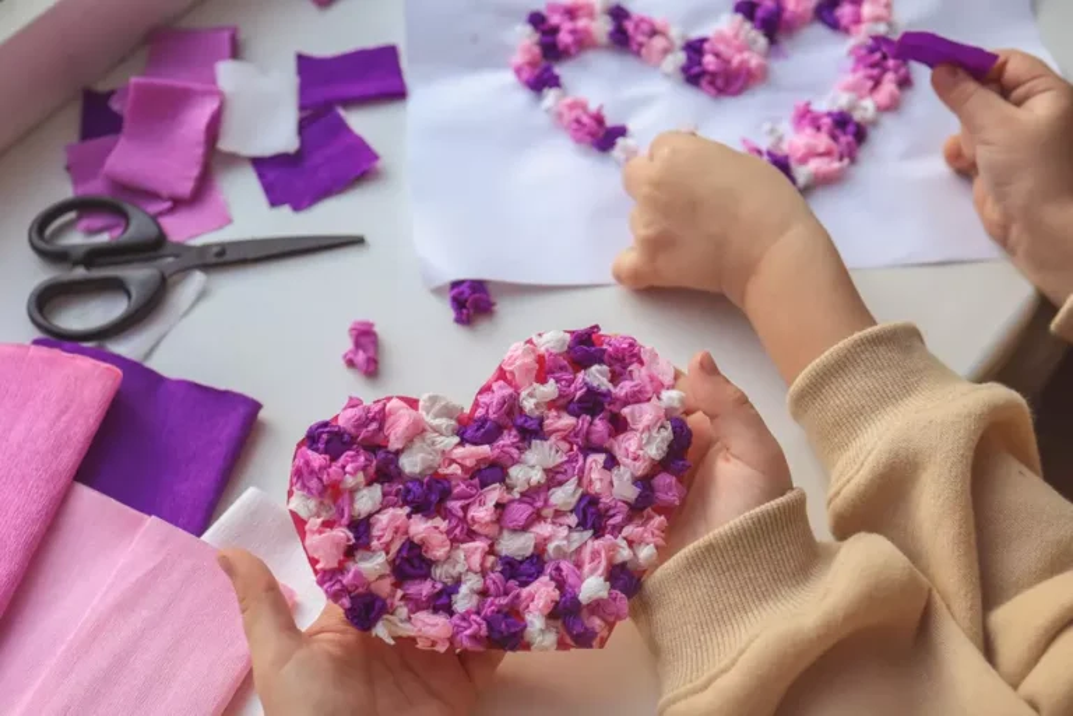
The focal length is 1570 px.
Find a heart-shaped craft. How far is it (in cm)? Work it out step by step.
Position in the image: (498, 499)
Edge pixels: (313, 564), (688, 432)
Size in pixels = sqrt((688 - 313)**2 + (564 - 432)**2) = 398 px
Real size ~ 14.2 cm
Depth = focal length * real size / size in pixels = 1570 * 14.2 / 398 = 56.0 cm
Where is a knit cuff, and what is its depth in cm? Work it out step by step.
Position in the image: (725, 593)
Edge pixels: (655, 660), (806, 515)
Size in pixels = sqrt((806 - 655)**2 + (660 - 515)**2) = 209 px
Real size ~ 7.7 cm
Depth = focal length * real size / size in pixels = 1570 * 7.7 / 209 = 57.8 cm
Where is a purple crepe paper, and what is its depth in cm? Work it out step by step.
Position in the image: (165, 442)
Edge pixels: (34, 341), (224, 487)
Size in pixels = sqrt((224 - 34)**2 + (487 - 341)**2) = 240 px
Real size ~ 9.6 cm
Depth = focal length * real size / size in pixels = 1570 * 9.6 / 240 = 62.8 cm
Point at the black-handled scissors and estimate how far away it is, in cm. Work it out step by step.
Position in the image: (139, 263)
Edge pixels: (30, 294), (362, 238)
Size in pixels = sqrt((362 - 30)**2 + (294 - 238)**2) = 337 px
Real size ~ 14.4 cm
Depth = focal length * real size / size in pixels = 1570 * 14.4 / 337 = 67.1 cm
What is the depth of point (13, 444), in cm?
61.6
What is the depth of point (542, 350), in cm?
58.8
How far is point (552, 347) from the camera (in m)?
0.59
